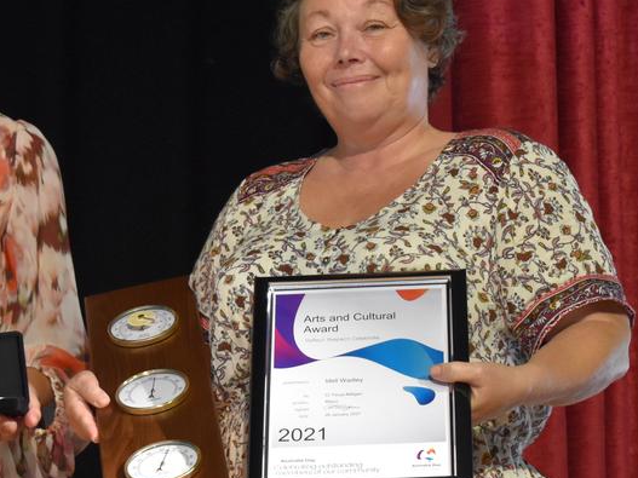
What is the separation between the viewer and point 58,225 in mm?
2409

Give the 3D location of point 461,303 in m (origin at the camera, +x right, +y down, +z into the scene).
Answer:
(0.18, 0.08, 1.99)

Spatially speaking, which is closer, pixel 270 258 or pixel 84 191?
pixel 270 258

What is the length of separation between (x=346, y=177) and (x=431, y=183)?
0.56 feet

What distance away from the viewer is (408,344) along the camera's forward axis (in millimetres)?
1982

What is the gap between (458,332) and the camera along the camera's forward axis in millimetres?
1974

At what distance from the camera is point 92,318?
2.15 m

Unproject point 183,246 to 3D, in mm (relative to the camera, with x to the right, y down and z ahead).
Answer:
(-310, 17, 3508)

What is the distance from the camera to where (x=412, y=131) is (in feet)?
7.61

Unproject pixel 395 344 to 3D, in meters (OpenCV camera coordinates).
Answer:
(0.10, 0.13, 1.99)

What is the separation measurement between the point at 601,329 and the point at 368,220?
14.0 inches

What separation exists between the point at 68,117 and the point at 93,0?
29cm

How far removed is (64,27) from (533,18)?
1068 mm

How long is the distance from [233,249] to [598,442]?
47.3 inches

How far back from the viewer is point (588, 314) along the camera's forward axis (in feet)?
6.83

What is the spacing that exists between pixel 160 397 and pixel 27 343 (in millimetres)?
345

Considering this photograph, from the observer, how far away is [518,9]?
10.8 feet

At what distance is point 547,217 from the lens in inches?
84.0

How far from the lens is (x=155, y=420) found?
204cm

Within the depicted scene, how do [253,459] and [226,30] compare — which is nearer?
[253,459]

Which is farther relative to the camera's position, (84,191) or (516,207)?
(84,191)
